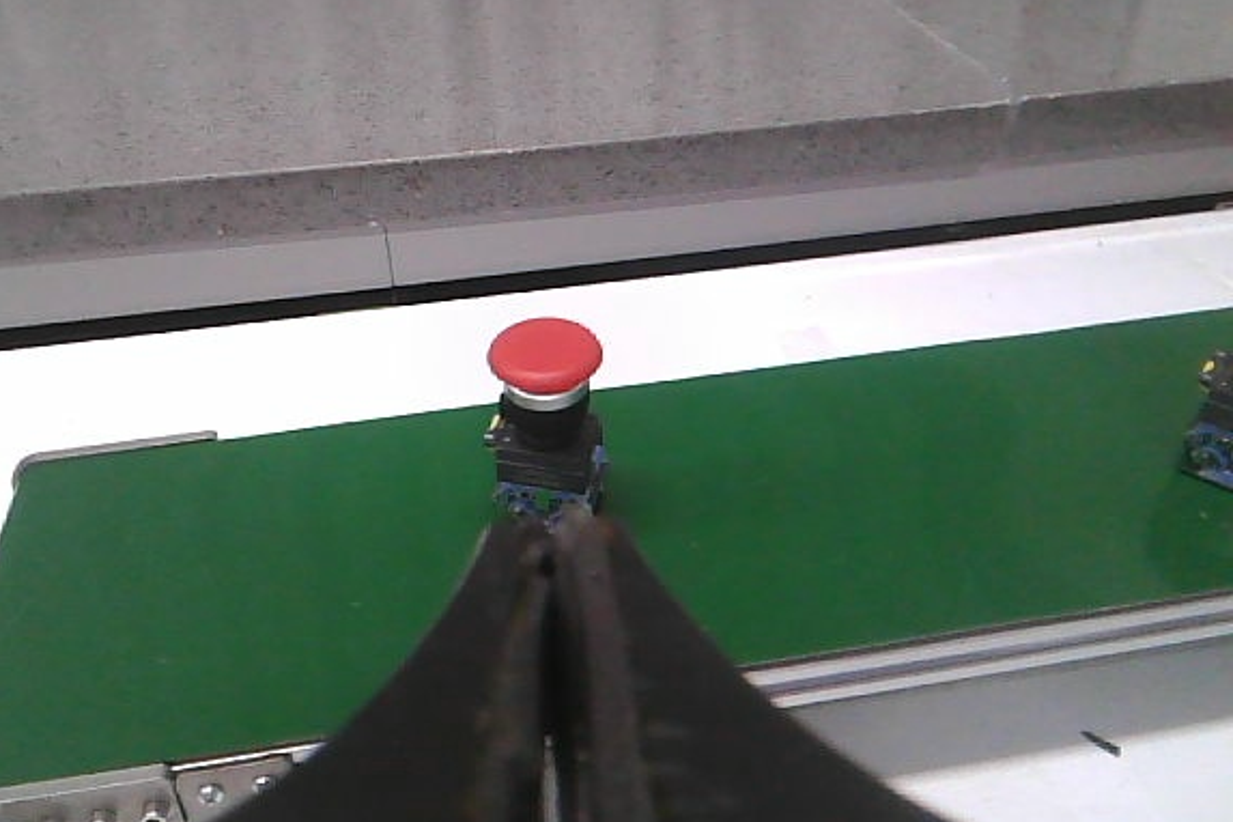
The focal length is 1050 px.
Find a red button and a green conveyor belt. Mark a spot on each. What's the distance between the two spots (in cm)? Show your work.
Red button: at (547, 353), depth ≈ 35.5 cm
Green conveyor belt: at (188, 601), depth ≈ 36.1 cm
Offset in the image plane ≈ 14.8 cm
Depth offset = 36.1 - 35.5 = 0.6 cm
Distance = √(offset in the image plane² + depth offset²) = √(14.8² + 0.6²) = 14.8 cm
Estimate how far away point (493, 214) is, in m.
0.609
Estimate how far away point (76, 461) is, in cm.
42.3
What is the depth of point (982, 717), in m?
0.389
